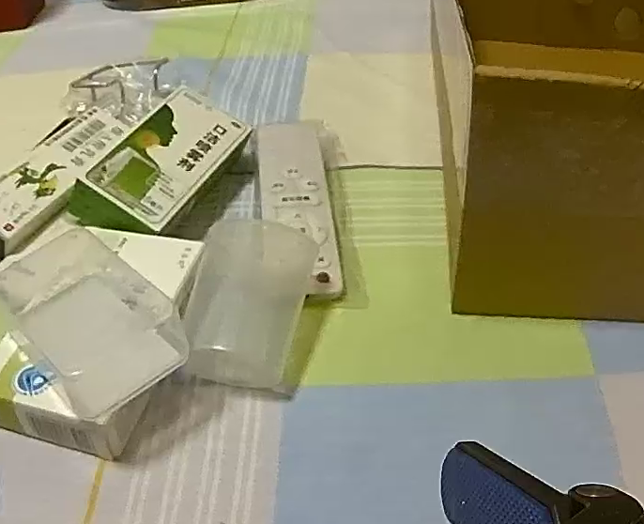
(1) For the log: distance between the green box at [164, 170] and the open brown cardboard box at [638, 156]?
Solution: About 0.247 m.
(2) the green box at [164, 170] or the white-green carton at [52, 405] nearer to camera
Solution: The white-green carton.
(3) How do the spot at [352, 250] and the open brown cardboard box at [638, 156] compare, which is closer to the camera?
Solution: The open brown cardboard box at [638, 156].
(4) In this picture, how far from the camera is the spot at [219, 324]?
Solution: About 0.306 m.
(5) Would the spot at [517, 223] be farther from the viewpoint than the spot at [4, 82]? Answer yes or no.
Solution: No.
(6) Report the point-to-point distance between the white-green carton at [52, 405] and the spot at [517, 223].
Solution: About 0.213 m.
